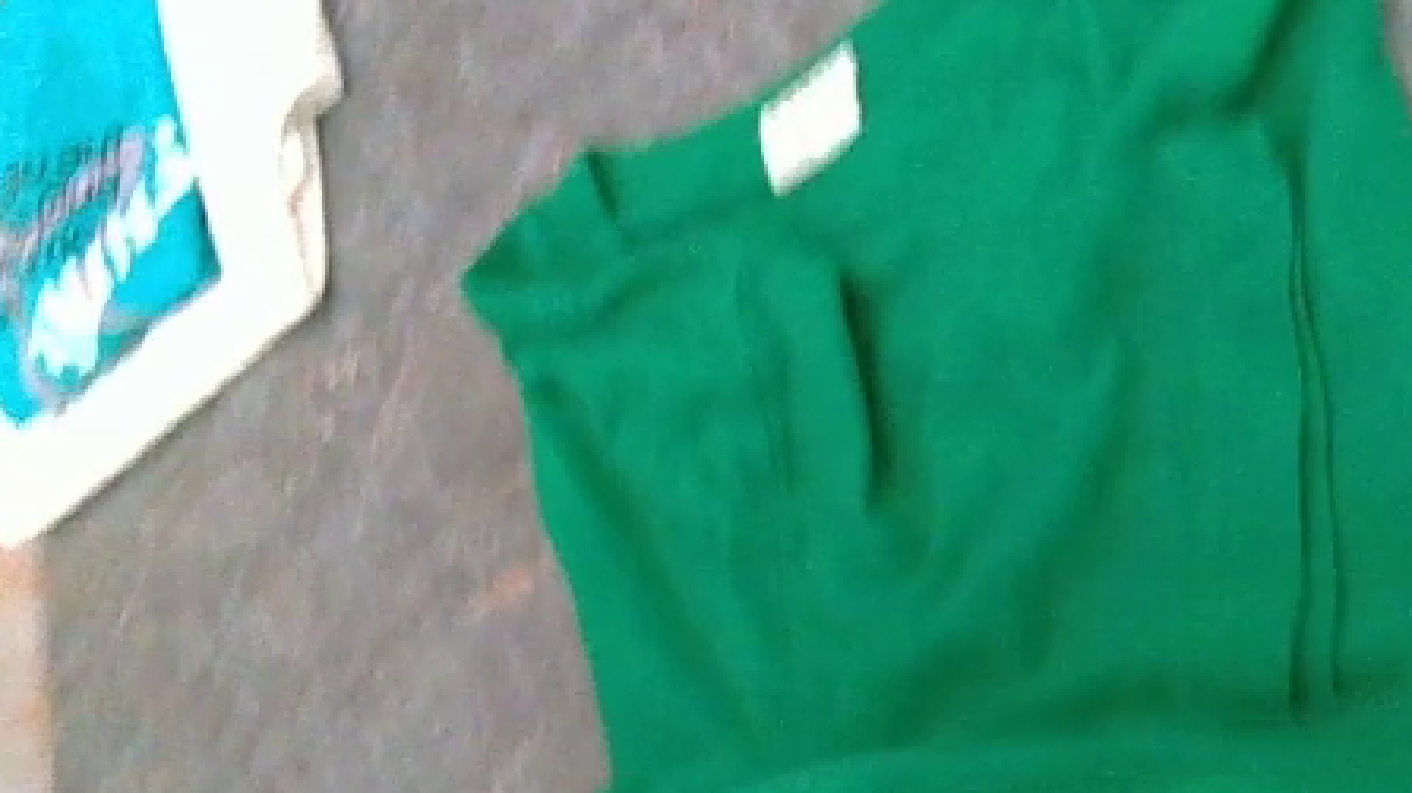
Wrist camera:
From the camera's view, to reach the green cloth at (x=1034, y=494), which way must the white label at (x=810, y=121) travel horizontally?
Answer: right
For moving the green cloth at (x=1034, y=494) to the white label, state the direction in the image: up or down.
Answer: up
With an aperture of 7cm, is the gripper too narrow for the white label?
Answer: no
